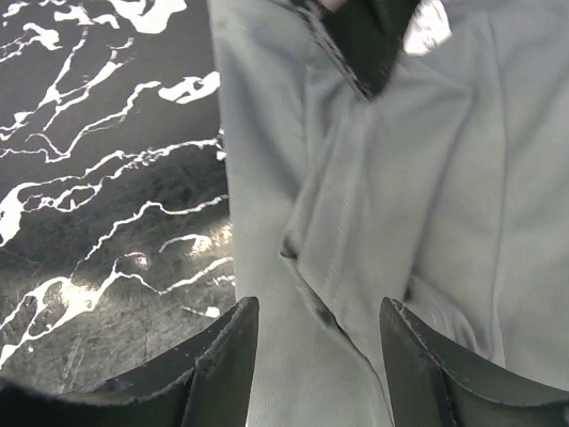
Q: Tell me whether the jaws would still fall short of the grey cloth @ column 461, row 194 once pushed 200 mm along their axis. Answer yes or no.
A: No
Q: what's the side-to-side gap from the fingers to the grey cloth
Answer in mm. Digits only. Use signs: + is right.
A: 76
